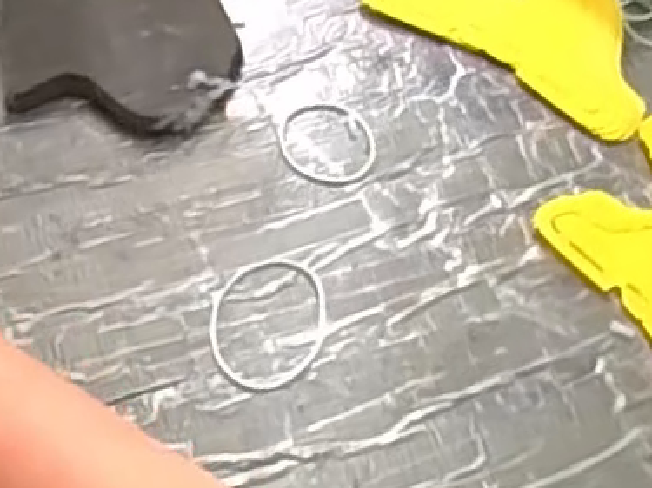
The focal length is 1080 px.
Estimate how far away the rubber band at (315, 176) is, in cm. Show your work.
Opposite edges: (276, 142), (376, 142)
Real span ≈ 4.8 cm
Apparent span = 376 - 276 = 100 px
Depth = focal length * real span / apparent span = 1080 * 4.8 / 100 = 51.8 cm
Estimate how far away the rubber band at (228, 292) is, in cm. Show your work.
Opposite edges: (267, 259), (267, 393)
Real span ≈ 5.6 cm
Apparent span = 393 - 259 = 134 px
Depth = focal length * real span / apparent span = 1080 * 5.6 / 134 = 45.1 cm
